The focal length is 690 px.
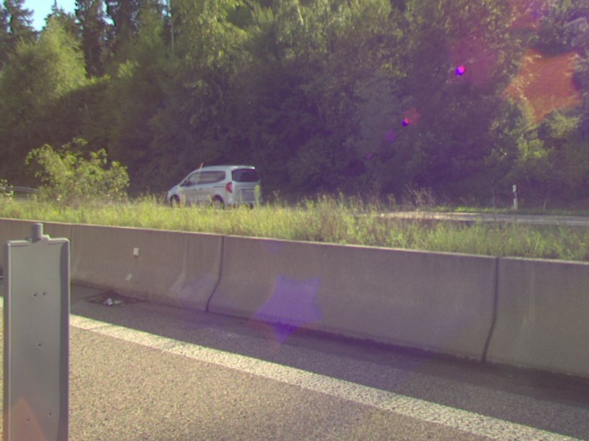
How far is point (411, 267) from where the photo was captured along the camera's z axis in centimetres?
604

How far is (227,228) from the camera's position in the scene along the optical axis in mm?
8372

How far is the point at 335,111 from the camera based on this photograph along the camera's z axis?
1515 inches

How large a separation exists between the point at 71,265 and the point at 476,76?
24474 millimetres

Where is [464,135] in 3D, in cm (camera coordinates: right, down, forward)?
(801, -389, 3203)

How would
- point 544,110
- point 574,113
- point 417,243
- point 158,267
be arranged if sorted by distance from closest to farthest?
point 417,243 → point 158,267 → point 574,113 → point 544,110

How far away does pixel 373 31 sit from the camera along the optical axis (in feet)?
105

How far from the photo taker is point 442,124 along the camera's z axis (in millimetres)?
32277

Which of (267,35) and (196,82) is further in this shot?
(196,82)

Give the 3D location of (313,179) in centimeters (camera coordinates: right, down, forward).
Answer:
(100, -204, 3543)

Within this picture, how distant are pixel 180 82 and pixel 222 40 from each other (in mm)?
4430

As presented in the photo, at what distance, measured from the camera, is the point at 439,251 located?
5.92 meters

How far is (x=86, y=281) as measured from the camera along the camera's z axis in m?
9.76

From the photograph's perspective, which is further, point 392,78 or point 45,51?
point 45,51

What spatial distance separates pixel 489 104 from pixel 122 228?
2472 centimetres

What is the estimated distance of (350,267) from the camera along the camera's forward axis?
655cm

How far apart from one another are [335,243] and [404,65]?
2762 centimetres

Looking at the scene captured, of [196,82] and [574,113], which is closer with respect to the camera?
[574,113]

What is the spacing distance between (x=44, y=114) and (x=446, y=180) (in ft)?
130

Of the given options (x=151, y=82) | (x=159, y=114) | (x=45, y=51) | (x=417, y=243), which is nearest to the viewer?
(x=417, y=243)

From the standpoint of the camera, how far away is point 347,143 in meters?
36.6

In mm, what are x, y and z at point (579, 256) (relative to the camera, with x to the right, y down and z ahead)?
(2225, 273, 5310)

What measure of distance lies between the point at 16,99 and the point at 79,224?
177 feet
